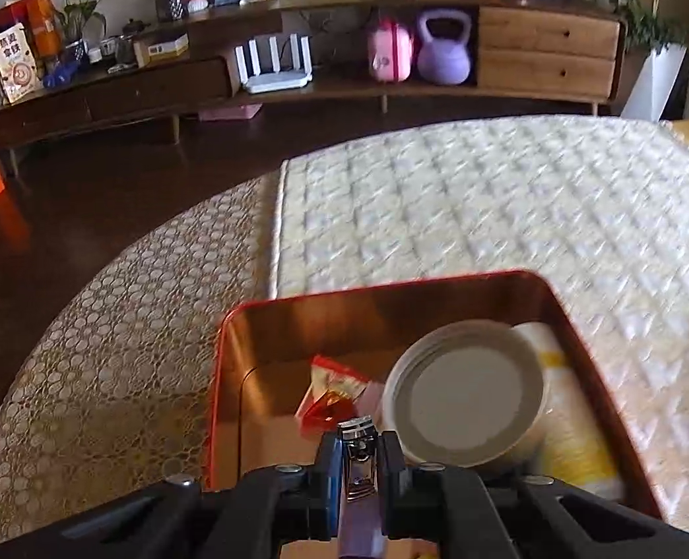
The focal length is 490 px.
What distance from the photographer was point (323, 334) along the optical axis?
285mm

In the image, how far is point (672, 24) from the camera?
1326mm

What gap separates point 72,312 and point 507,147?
467 mm

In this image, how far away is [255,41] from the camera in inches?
64.29

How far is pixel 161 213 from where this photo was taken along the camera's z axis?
143.0cm

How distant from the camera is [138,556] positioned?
0.199ft

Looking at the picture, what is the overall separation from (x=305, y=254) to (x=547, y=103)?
1547 mm

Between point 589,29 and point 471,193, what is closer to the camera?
point 471,193

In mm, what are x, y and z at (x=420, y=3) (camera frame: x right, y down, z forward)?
(239, -906, 1422)

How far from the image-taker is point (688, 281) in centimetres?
33.9

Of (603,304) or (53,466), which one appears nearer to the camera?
(53,466)

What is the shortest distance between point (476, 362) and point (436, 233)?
0.650 ft

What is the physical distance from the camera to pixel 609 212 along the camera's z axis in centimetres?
41.5

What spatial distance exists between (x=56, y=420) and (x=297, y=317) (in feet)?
0.633

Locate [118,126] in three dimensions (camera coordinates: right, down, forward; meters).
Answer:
(-1.011, -0.704, 1.992)

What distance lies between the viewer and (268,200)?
47.2 centimetres

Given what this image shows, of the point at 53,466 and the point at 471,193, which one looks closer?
the point at 53,466

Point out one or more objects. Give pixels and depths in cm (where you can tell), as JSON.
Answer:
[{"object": "red tin box", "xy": [231, 376]}, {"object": "round tape roll", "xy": [464, 392], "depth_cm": 21.5}, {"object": "red wrapper", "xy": [333, 397], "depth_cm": 24.8}, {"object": "nail clipper", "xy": [358, 492]}, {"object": "yellow-white tube", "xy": [567, 414], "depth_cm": 20.4}]
